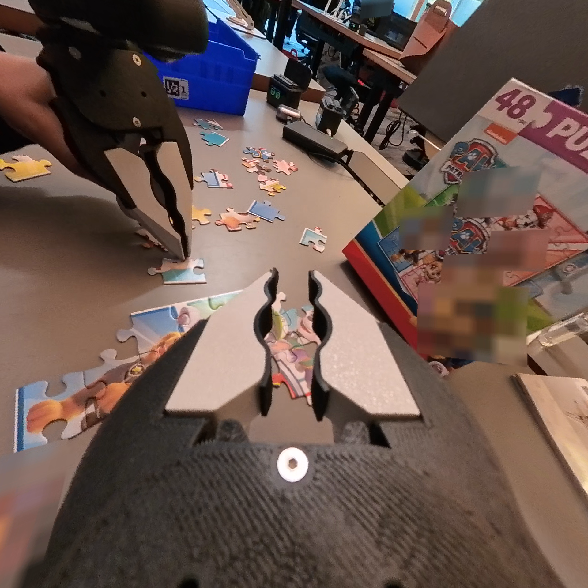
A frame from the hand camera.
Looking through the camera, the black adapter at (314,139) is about 49 cm away.
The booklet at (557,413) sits 28 cm from the camera.
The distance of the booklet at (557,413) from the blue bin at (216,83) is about 70 cm.
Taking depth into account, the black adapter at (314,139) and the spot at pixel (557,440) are 56 cm apart.
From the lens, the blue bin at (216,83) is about 45 cm away.
